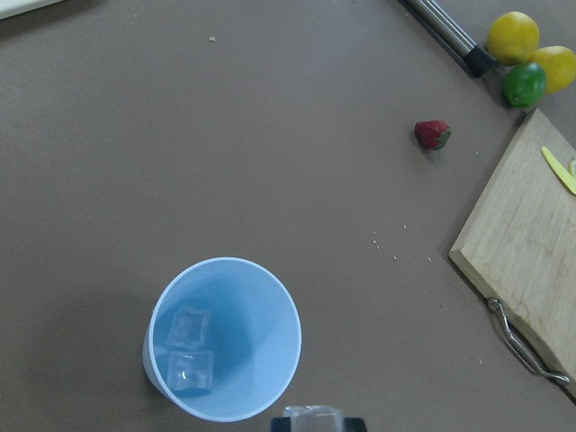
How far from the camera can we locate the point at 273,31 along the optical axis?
418 mm

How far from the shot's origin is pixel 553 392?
0.415 m

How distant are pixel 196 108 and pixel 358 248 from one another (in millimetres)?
181

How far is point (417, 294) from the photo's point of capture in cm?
37.9

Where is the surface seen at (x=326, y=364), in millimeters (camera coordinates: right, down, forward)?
(28, 109, 312)

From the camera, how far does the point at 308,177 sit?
370 mm

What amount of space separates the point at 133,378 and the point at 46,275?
0.263 ft

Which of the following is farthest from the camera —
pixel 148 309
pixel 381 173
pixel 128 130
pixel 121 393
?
pixel 381 173

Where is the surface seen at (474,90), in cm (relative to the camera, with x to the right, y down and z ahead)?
(24.9, -17.1, 55.8)

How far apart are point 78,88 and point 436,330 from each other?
350mm

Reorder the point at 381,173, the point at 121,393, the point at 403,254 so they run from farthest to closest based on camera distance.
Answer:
the point at 381,173 > the point at 403,254 > the point at 121,393

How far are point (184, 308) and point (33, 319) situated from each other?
8.4cm

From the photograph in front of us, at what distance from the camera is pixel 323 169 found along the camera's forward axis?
38.1cm

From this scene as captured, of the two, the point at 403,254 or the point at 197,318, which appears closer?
the point at 197,318

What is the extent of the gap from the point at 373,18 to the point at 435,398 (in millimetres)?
424

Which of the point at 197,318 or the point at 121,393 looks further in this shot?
the point at 197,318

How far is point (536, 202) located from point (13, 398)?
533mm

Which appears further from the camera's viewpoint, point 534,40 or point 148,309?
point 534,40

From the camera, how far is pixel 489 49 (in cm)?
61.2

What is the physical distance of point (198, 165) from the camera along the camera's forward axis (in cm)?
32.3

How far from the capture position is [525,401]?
39.3 cm

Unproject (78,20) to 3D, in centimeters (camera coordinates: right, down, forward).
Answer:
(-16.2, -15.3, 32.1)

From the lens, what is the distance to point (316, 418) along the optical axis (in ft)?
0.513
